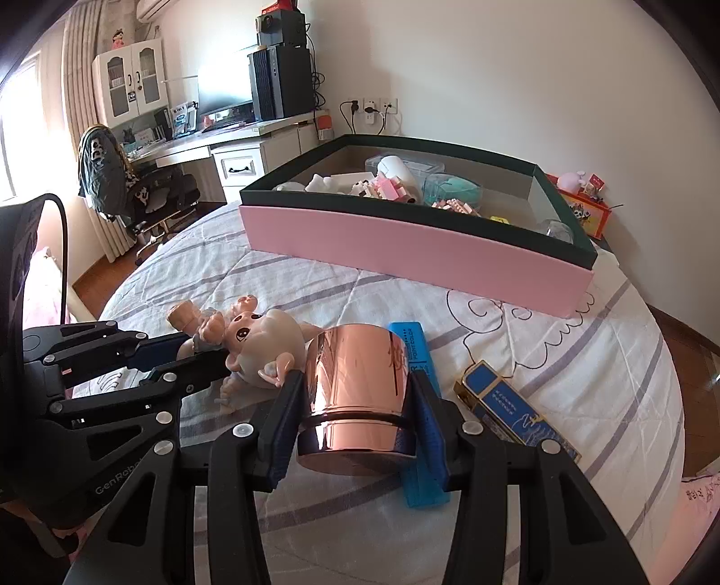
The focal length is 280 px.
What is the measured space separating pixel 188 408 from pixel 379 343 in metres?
0.114

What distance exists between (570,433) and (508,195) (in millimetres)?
322

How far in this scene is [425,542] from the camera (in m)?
0.083

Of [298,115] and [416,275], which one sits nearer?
[416,275]

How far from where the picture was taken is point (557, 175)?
3.071 ft

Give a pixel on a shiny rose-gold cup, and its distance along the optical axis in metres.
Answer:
(356, 383), 0.093 metres

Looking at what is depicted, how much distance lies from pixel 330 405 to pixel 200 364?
78mm

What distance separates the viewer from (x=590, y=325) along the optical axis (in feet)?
0.515

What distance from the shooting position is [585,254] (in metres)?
0.132

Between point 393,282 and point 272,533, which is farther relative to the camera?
point 393,282

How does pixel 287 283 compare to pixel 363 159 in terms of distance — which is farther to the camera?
pixel 363 159

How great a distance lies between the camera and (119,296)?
0.202 meters

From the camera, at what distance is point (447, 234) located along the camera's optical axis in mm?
166

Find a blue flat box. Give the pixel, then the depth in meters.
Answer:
(416, 356), 0.138 meters

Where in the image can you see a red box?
(585, 212)

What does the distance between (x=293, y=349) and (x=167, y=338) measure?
0.264 feet

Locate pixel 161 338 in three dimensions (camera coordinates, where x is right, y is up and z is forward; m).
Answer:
(-0.110, -0.017, 0.129)

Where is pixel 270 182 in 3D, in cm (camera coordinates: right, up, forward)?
(-7.9, 11.8, 23.5)

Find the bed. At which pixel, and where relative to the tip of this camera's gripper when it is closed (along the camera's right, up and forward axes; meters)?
(375, 306), offset (0.012, 0.038, 0.053)

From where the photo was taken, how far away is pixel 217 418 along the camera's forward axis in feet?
0.414

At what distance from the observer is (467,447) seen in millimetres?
68
